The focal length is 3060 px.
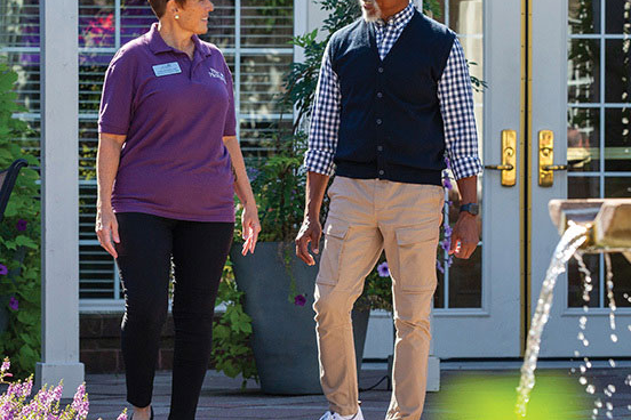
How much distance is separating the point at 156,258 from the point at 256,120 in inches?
250

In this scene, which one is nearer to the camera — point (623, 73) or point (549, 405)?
point (549, 405)

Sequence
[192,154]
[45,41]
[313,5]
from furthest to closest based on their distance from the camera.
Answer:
[313,5], [45,41], [192,154]

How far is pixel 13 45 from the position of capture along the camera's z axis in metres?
15.2

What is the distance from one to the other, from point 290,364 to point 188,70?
417cm

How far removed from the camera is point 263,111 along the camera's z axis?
607 inches

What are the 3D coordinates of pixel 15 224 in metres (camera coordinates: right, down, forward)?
(-1.37, 0.07, 14.01)

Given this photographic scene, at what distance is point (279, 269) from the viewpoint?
1323 cm

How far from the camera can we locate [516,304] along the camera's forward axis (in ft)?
51.0

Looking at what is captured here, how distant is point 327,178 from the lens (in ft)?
32.7

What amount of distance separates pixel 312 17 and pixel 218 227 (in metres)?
6.11

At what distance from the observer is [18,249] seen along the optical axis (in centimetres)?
1393

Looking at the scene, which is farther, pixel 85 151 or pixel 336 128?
pixel 85 151

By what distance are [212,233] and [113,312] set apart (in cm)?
604

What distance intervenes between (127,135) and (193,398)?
0.84 metres

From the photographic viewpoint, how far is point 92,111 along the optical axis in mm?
15299

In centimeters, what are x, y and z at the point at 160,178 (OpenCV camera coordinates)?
(-46, -9, 904)

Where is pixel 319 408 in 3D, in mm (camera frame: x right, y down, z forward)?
(16, 806, 12444)

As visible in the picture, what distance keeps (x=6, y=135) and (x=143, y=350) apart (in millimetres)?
5090

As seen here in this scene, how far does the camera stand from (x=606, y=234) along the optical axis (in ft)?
13.4

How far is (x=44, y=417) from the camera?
7.25 meters

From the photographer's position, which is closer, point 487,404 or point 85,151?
point 487,404

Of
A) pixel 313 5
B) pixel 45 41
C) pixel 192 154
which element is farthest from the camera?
pixel 313 5
